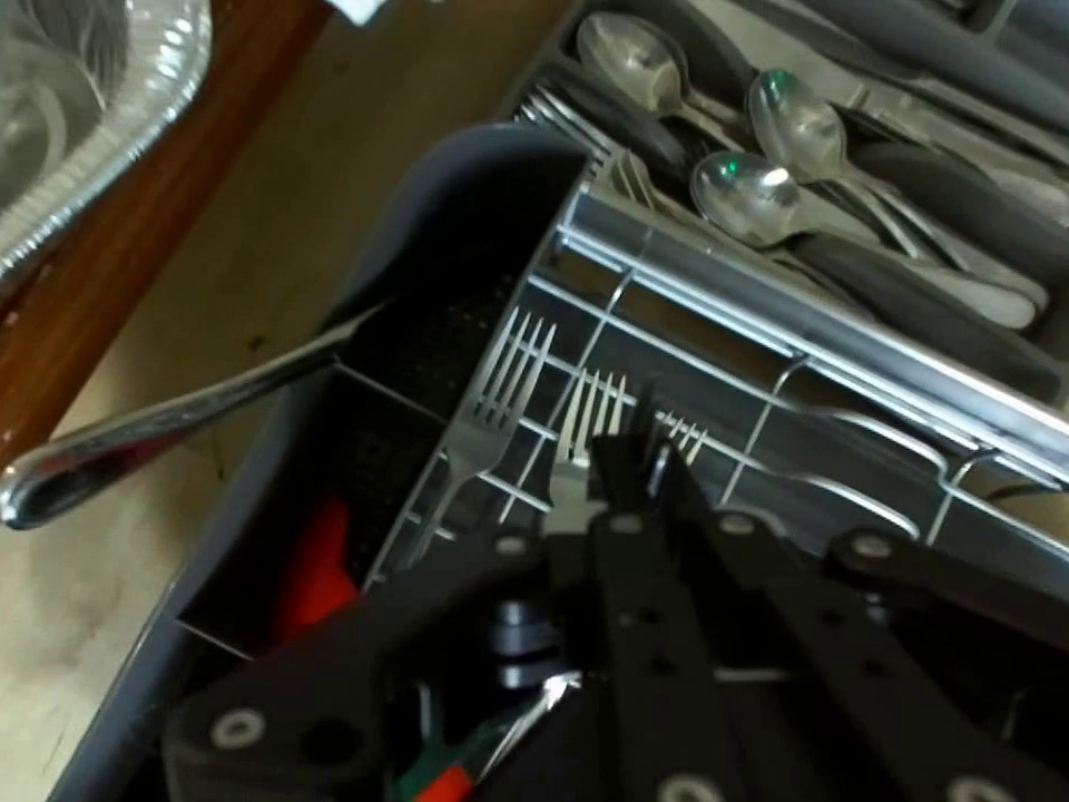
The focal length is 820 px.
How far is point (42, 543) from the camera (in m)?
0.400
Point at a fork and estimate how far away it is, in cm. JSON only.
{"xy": [501, 388], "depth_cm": 37.4}
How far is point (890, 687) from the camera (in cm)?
8.5
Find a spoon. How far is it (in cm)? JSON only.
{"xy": [748, 196], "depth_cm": 41.4}
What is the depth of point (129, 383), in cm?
41.7
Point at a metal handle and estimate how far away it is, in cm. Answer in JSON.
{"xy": [76, 455], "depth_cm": 19.4}
